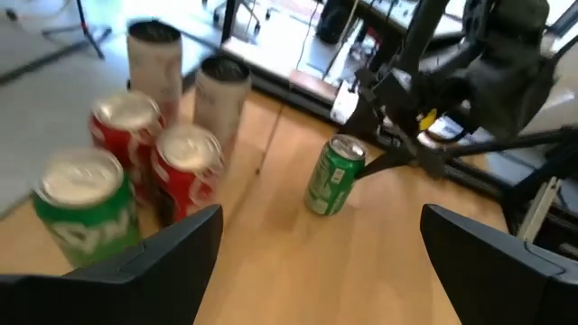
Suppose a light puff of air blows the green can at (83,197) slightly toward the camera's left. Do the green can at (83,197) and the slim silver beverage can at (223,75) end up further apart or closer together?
further apart
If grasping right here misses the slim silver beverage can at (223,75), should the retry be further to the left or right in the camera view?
left
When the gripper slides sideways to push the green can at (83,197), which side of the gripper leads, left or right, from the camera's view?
left
